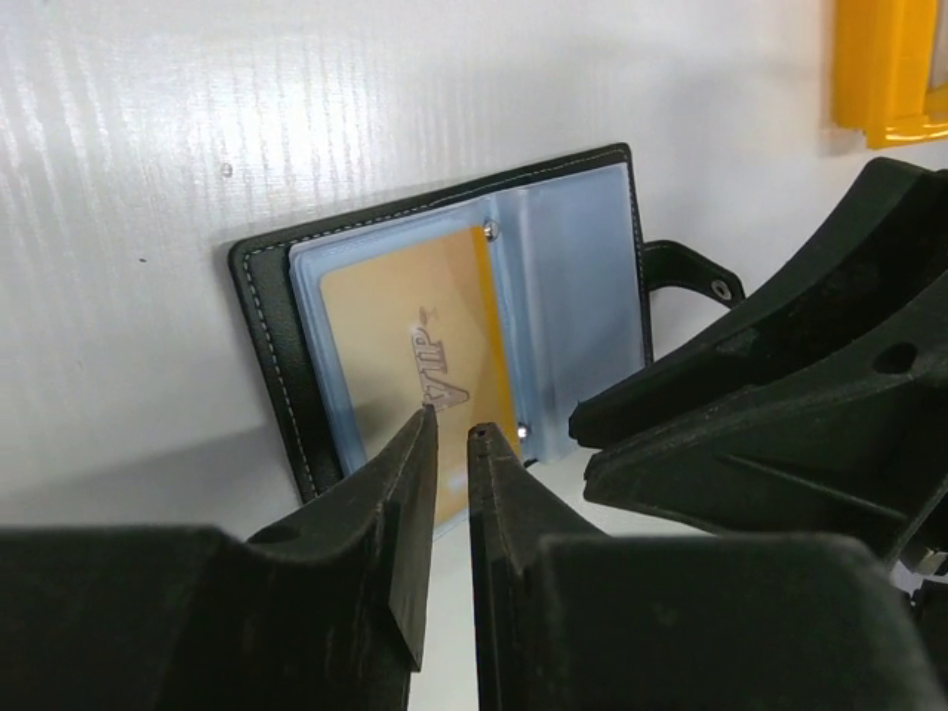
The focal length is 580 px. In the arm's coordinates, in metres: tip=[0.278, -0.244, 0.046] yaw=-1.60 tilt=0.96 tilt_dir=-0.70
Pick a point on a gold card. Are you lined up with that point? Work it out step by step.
Gold card: at (412, 310)
Going straight down, the gripper lands at: (386, 412)
Error right in the picture ≈ 0.000 m
Error up in the picture ≈ 0.031 m
Picture right, in the arm's axes = (cos(yaw), sin(yaw)) = (cos(-1.60), sin(-1.60)) = (-0.029, -1.000)
Picture up, in the arm's axes = (-sin(yaw), cos(yaw)) = (1.000, -0.029)
Move = error right · picture right + error up · picture up = 0.000 · (-0.029, -1.000) + 0.031 · (1.000, -0.029) = (0.031, -0.001) m
New position = tip + move = (0.278, -0.244) + (0.031, -0.001) = (0.309, -0.245) m
Length of the move = √(0.031² + (-0.001)²) = 0.031 m
Lined up (within 0.02 m)? 0.031 ≥ 0.02, so no
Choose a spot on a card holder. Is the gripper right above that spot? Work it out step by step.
Card holder: at (557, 221)
Going straight down, the gripper lands at: (386, 412)
Error right in the picture ≈ 0.062 m
Error up in the picture ≈ 0.057 m
Picture right, in the arm's axes = (cos(yaw), sin(yaw)) = (cos(-1.60), sin(-1.60)) = (-0.029, -1.000)
Picture up, in the arm's axes = (-sin(yaw), cos(yaw)) = (1.000, -0.029)
Move = error right · picture right + error up · picture up = 0.062 · (-0.029, -1.000) + 0.057 · (1.000, -0.029) = (0.055, -0.064) m
New position = tip + move = (0.278, -0.244) + (0.055, -0.064) = (0.333, -0.308) m
Length of the move = √(0.055² + (-0.064)²) = 0.084 m
Lined up (within 0.02 m)? 0.084 ≥ 0.02, so no
